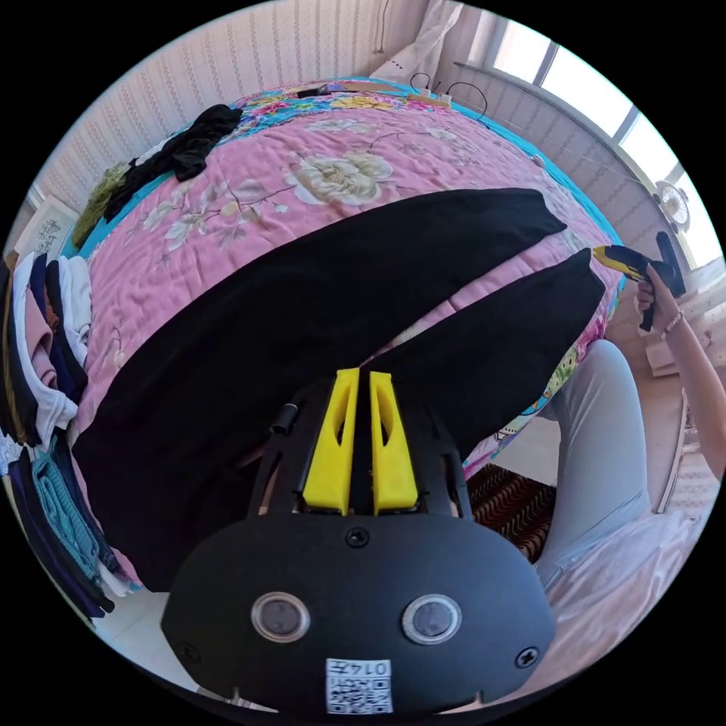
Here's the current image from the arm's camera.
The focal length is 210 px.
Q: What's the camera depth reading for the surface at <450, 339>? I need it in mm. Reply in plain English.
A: Roughly 235 mm from the viewpoint.
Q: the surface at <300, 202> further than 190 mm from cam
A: Yes.
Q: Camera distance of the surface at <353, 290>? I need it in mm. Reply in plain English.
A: Approximately 231 mm.
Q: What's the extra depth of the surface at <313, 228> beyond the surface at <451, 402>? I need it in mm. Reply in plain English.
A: 40 mm more distance.
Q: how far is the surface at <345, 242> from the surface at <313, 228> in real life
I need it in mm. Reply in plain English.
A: Straight line: 75 mm.
